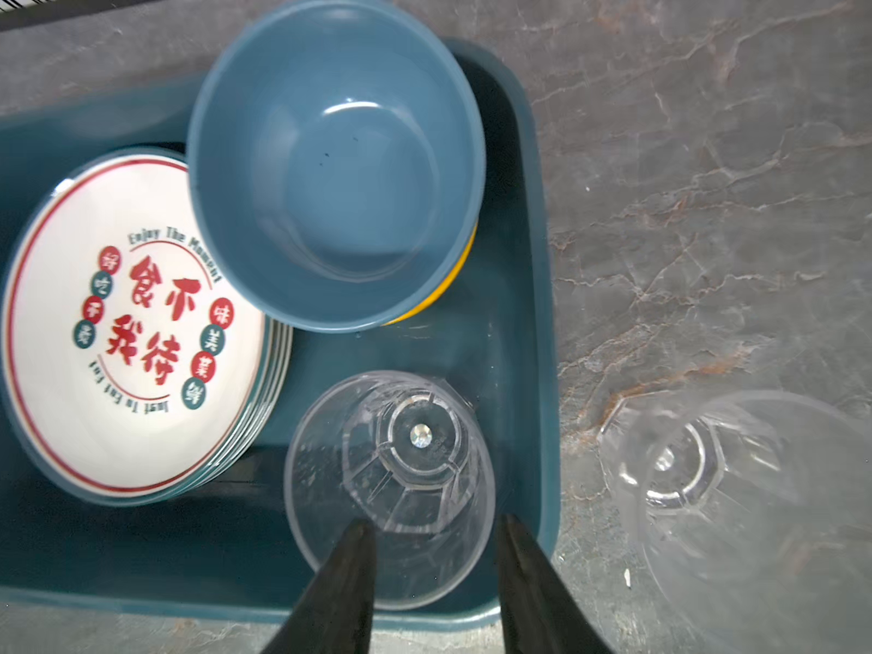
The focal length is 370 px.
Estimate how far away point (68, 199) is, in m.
0.237
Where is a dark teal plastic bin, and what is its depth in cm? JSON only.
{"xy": [200, 555], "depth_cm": 20.7}
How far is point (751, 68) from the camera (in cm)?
21.3
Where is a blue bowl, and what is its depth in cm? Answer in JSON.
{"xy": [338, 139], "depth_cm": 17.4}
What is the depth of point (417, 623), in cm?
15.6
